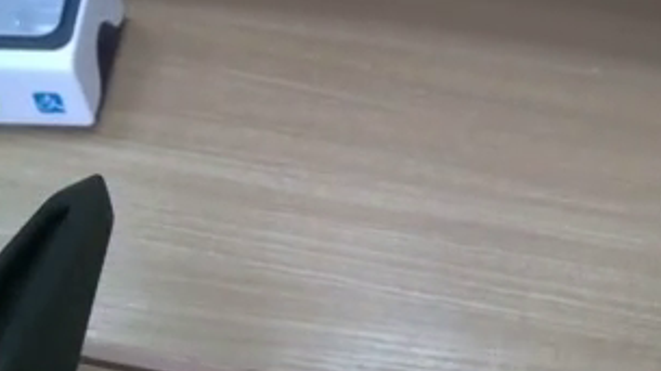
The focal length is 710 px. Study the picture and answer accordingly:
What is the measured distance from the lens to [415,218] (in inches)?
17.13

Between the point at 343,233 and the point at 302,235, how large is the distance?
0.082 ft

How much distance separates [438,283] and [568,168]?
12.4 cm

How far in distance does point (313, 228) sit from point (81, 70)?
17.3cm

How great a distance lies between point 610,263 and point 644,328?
44 mm

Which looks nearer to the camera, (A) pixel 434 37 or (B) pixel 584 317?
(B) pixel 584 317

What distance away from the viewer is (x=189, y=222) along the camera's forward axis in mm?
426

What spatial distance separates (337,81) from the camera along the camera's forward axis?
1.610 feet

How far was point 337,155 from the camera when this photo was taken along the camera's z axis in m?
0.458

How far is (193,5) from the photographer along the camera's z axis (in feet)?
1.724

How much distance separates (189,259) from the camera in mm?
412

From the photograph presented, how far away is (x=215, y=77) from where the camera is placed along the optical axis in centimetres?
48.9

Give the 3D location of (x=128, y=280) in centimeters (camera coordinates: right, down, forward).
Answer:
(-11.6, 5.5, 40.2)

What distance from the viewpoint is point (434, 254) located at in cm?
42.3

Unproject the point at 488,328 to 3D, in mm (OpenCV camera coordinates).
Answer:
(90, 82, 400)

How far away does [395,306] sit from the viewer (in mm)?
403

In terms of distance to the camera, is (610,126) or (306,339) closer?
(306,339)

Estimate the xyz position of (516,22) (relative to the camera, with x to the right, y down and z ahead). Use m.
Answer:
(0.137, -0.119, 0.528)

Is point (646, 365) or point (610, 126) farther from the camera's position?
point (610, 126)

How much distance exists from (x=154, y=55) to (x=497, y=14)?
25.0 centimetres

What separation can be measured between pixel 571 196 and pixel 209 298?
235 mm
